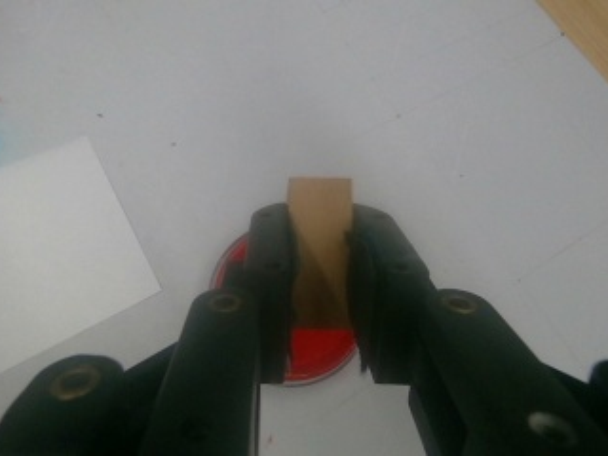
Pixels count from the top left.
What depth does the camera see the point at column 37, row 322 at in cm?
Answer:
19.1 centimetres, roughly.
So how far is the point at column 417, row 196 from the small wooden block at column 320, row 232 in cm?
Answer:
Just about 16.1 centimetres.
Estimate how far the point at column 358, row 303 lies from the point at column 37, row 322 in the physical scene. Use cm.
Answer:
Around 17.6 centimetres.
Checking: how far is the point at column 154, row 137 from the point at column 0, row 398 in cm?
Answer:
~14.8 centimetres
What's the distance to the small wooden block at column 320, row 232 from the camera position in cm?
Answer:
That's 9.7 centimetres.
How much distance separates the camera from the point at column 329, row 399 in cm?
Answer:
Somewhere near 20.2 centimetres.
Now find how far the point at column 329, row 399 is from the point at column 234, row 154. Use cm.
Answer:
~14.0 centimetres
